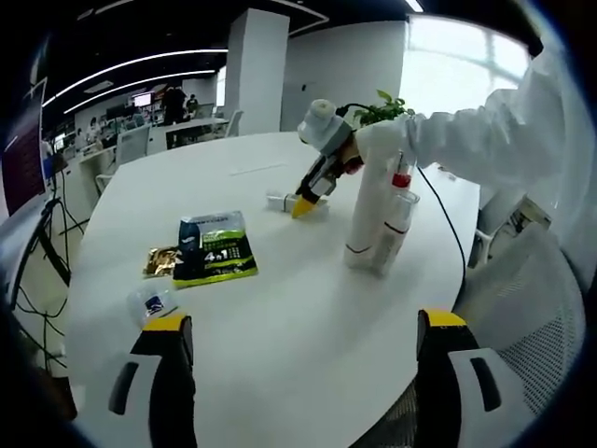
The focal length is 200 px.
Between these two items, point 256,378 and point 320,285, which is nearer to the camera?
point 256,378

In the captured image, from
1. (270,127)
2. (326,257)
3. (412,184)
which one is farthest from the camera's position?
(270,127)

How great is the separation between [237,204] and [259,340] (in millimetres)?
280

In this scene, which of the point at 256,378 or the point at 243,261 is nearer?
the point at 256,378

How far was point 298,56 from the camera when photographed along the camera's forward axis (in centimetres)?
273.0

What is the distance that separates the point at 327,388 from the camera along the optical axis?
0.447ft

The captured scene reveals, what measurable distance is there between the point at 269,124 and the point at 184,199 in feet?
9.615

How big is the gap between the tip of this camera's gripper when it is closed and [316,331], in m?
0.092

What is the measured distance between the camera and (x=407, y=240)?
0.336 metres

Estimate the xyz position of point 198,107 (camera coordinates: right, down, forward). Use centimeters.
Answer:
(-198.5, -220.6, 288.8)

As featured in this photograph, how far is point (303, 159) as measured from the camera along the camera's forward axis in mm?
689

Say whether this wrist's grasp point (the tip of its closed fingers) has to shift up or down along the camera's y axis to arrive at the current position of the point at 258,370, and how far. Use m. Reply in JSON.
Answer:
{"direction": "down", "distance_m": 0.087}

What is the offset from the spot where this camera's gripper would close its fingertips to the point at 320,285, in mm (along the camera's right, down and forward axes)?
(24, 26, 119)

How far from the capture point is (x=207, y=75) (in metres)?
4.012

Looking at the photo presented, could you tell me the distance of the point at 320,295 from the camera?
0.755 ft

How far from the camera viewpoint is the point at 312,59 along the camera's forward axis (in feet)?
8.465

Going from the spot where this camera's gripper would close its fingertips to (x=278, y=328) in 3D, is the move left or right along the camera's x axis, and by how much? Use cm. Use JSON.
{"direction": "left", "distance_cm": 2.4}

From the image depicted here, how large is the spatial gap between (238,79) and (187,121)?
99.0cm

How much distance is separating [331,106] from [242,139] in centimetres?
84.6

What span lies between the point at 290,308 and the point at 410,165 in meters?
0.233

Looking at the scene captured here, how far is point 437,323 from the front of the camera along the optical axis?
0.074m

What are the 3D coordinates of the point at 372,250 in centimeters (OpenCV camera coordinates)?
(9.2, 3.4, 25.1)

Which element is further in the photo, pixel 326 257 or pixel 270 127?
pixel 270 127

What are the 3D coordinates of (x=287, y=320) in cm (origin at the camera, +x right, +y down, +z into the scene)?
(-1.7, 10.4, 19.8)

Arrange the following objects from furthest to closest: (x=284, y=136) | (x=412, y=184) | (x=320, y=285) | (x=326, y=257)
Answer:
(x=284, y=136)
(x=412, y=184)
(x=326, y=257)
(x=320, y=285)

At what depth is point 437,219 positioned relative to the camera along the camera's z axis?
0.416 metres

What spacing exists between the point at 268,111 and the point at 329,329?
321.3 cm
